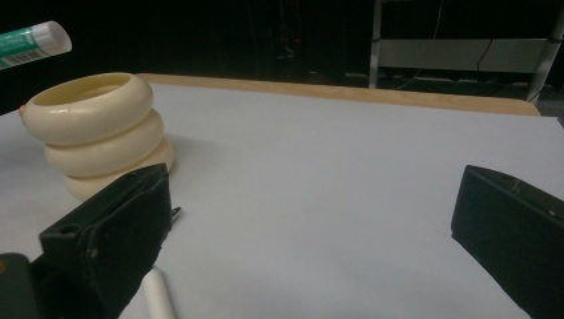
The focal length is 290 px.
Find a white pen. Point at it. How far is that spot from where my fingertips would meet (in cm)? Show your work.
Where the fingertips would meet: at (304, 176), depth ≈ 11.2 cm
White pen: at (156, 293), depth ≈ 17.7 cm
Forward = object depth - fingertip depth = 17.7 - 11.2 = 6.5 cm
Right of the fingertips ≈ -8.6 cm
Down from the fingertips ≈ 7.6 cm
Total distance = √(forward² + right² + down²) = √(6.5² + (-8.6)² + 7.6²) = 13.2 cm
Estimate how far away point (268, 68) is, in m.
1.699
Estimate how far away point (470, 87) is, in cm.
175.7
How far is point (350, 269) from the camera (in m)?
0.189
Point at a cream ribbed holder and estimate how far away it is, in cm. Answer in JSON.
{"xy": [96, 133], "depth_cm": 22.6}
